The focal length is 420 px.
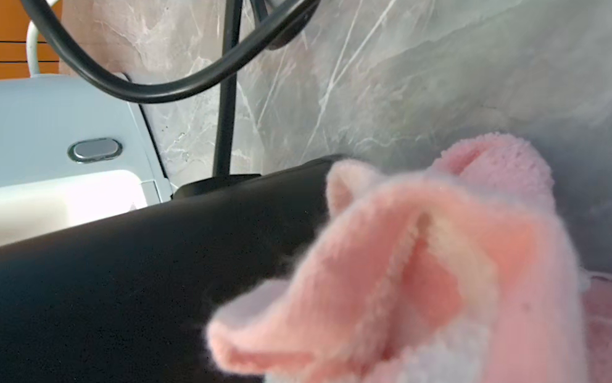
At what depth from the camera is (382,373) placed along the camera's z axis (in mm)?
62

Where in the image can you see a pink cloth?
[459, 336]

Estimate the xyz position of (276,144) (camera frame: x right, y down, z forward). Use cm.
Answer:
(-1.4, -2.5, 23.5)

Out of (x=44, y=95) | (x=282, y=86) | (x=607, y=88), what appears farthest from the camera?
(x=44, y=95)

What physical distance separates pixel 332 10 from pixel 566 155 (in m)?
0.113

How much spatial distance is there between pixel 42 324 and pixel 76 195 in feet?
0.982

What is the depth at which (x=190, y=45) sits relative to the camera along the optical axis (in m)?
0.300

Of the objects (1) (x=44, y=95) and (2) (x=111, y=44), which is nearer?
(1) (x=44, y=95)

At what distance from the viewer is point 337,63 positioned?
18.0 centimetres

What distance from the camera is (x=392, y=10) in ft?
0.488

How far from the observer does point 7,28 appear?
613mm

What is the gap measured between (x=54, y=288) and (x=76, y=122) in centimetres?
31.0

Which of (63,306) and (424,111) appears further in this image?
(424,111)

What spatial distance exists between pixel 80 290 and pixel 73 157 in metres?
0.291

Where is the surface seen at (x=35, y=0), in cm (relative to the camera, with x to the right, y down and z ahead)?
(-9.3, -6.4, 16.7)

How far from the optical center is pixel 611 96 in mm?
94

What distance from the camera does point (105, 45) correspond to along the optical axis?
461mm

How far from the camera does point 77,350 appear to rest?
9.9cm
